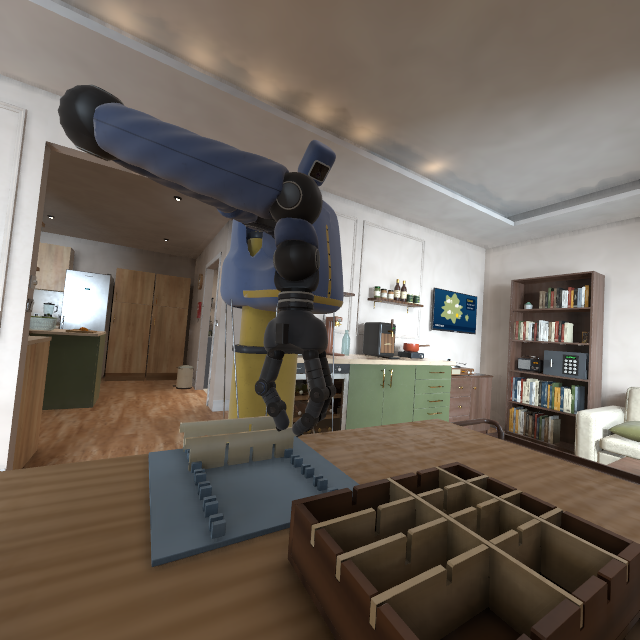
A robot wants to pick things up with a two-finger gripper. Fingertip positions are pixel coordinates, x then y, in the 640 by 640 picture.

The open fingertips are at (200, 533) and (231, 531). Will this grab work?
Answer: Yes

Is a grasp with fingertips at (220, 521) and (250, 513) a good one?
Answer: No

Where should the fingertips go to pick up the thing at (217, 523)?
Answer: [[199, 533], [233, 526]]

